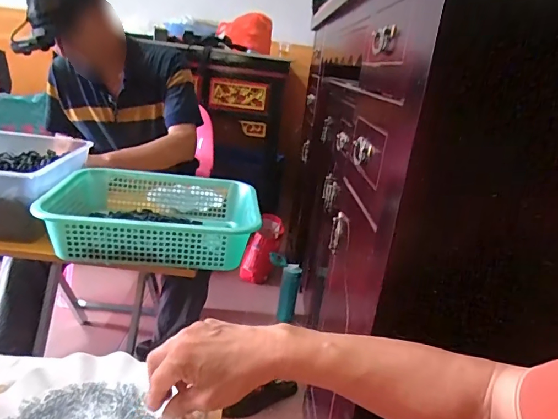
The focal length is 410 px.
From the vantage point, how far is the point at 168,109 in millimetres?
1237

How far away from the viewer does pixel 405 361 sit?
396 mm

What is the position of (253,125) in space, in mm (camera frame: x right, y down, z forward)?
(-111, -363, 1800)

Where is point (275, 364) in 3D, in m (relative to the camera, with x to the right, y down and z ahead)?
(-0.004, 0.144, 0.385)

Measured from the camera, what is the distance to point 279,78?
5.682 feet

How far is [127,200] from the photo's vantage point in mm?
947

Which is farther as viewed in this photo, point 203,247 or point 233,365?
point 203,247

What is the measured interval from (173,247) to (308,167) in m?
1.034

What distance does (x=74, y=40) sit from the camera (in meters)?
1.138

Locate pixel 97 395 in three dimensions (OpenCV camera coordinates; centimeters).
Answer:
(-19.7, 20.2, 45.0)

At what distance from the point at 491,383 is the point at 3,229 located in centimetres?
80.9

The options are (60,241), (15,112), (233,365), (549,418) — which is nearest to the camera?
(549,418)

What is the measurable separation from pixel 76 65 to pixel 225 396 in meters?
1.119

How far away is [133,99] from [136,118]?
57 millimetres

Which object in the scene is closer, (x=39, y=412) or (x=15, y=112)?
(x=39, y=412)

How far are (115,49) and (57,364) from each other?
0.995m

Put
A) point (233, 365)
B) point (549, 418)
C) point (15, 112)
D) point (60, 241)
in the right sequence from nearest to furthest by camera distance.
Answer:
point (549, 418)
point (233, 365)
point (60, 241)
point (15, 112)

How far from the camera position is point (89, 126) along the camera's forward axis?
1.284 meters

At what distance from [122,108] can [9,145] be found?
0.364 meters

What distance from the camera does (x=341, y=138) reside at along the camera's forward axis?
1.027 meters

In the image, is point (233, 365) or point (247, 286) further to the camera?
point (247, 286)

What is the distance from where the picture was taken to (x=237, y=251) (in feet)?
2.446

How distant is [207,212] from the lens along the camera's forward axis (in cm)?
98.0
